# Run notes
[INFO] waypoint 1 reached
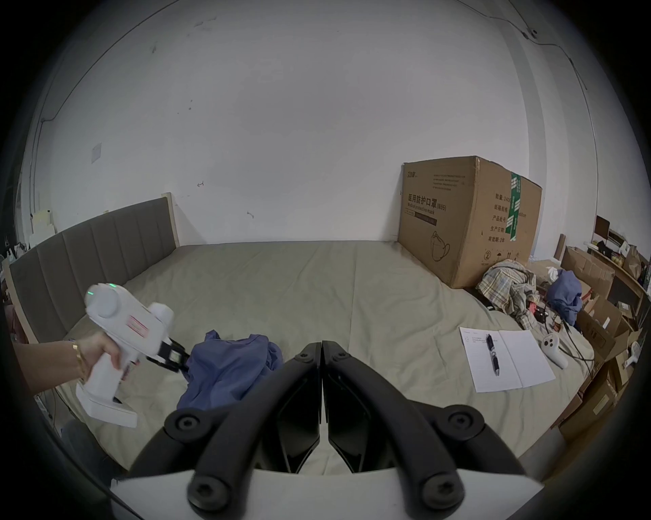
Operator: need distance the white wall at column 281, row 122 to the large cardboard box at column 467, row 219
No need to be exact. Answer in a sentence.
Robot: A string stretched from the white wall at column 281, row 122 to the large cardboard box at column 467, row 219 would measure 103 cm.
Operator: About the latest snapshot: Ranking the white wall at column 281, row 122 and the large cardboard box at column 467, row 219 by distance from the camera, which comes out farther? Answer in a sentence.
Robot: Looking at the white wall at column 281, row 122 and the large cardboard box at column 467, row 219, the one further back is the white wall.
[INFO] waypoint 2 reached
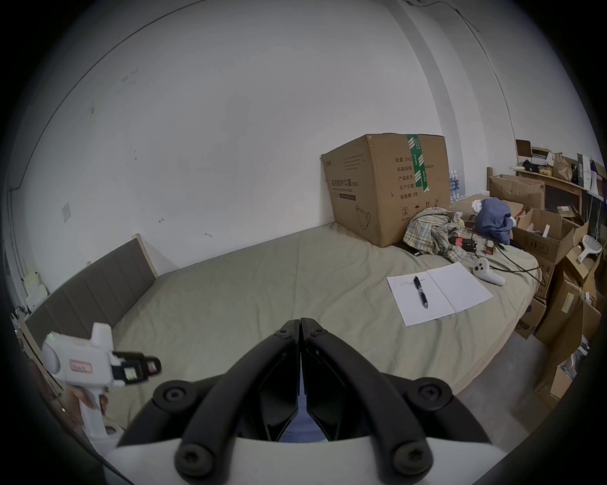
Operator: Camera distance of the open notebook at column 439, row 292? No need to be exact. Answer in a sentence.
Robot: Along the camera's viewing axis, the open notebook at column 439, row 292 is 41 cm out.
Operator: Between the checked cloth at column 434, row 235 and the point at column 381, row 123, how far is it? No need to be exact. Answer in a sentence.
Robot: Measured point to point, the point at column 381, row 123 and the checked cloth at column 434, row 235 are 107 cm apart.
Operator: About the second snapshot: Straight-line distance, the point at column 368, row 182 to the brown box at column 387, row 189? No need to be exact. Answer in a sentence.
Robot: The point at column 368, row 182 and the brown box at column 387, row 189 are 9 cm apart.
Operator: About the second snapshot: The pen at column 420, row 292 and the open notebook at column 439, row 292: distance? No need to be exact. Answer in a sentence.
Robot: From the pen at column 420, row 292 to the open notebook at column 439, row 292 it is 6 cm.
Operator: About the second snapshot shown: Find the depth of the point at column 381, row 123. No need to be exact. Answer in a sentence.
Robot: The point at column 381, row 123 sits 113 cm from the camera.
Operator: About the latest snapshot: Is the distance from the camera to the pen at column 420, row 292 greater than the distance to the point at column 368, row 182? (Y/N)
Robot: N
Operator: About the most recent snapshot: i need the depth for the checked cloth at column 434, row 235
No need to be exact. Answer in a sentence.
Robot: The camera is separated from the checked cloth at column 434, row 235 by 59 cm.
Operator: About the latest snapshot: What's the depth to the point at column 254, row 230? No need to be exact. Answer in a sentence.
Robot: From where the picture was taken, the point at column 254, row 230 is about 123 cm away.
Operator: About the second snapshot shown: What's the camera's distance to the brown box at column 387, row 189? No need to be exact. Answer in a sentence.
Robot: The brown box at column 387, row 189 appears at a camera distance of 68 cm.
